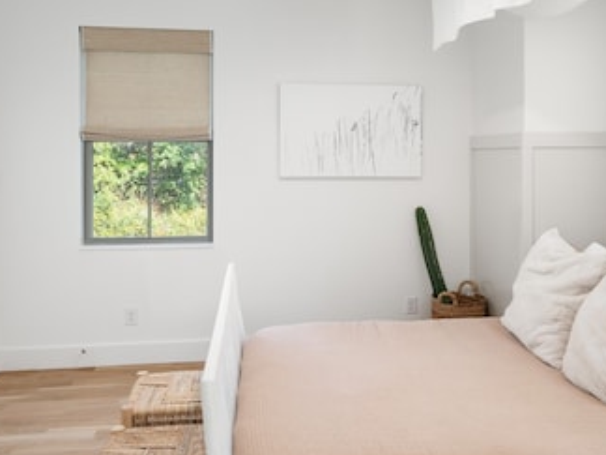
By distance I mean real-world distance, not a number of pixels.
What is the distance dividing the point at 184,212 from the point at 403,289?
5.20ft

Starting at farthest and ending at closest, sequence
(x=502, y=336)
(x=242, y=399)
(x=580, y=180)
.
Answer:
(x=580, y=180) > (x=502, y=336) > (x=242, y=399)

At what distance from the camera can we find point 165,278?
14.8ft

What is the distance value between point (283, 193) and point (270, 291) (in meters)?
0.66

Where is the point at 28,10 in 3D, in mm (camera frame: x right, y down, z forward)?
(-1721, -1364, 4388)

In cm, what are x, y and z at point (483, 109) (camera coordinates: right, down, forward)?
(119, -77, 442)

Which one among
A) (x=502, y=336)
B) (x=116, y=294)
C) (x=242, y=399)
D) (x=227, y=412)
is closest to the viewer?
(x=227, y=412)

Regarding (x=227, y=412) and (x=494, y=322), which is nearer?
(x=227, y=412)

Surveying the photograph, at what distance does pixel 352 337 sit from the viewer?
2817 mm

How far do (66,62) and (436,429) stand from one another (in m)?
3.60

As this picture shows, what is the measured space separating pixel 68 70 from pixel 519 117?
2.81 meters

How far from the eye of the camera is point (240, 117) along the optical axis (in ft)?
14.9

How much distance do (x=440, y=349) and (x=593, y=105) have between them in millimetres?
1896

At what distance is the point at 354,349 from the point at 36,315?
103 inches

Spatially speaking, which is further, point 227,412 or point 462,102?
point 462,102

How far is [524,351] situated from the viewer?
2.59 metres

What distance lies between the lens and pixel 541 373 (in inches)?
90.5

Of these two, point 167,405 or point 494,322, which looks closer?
point 167,405

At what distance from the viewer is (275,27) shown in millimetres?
4548

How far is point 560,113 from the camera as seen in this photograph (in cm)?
370

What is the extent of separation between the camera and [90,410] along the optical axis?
12.0 feet

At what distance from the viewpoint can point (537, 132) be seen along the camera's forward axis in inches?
145

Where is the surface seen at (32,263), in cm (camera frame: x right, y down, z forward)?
(-173, 23, 443)
